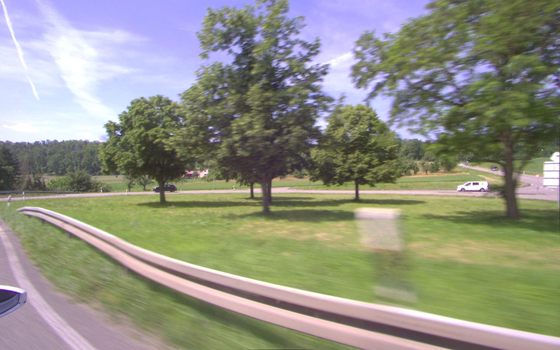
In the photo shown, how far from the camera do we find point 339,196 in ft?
162

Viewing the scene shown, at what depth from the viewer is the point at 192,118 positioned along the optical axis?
15.1 metres

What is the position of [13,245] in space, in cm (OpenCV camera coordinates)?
(-654, 154, 702)

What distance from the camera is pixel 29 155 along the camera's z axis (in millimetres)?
56681

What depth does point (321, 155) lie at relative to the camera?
34886 millimetres

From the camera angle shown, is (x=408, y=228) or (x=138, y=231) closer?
(x=138, y=231)

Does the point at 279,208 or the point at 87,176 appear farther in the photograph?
the point at 87,176

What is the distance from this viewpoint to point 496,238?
1036 cm

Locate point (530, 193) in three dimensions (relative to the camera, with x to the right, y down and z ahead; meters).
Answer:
(45.22, 2.31, 51.83)

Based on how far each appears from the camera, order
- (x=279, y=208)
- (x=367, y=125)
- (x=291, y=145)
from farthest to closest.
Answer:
1. (x=367, y=125)
2. (x=279, y=208)
3. (x=291, y=145)

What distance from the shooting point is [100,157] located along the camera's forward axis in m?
26.8

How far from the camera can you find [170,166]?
28.4 m

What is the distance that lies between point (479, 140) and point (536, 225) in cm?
481

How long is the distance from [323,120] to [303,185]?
6329cm

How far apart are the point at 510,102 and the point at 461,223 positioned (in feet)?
21.6

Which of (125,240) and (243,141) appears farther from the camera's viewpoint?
(243,141)

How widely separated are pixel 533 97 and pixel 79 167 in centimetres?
7927

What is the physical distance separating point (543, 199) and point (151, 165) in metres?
52.7

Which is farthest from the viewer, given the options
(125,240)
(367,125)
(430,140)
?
(367,125)

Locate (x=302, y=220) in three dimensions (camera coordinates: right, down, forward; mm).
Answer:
(1154, 2029, 14922)

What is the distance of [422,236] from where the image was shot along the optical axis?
10459 mm

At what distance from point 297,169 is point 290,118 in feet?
46.2

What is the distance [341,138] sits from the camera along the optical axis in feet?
106
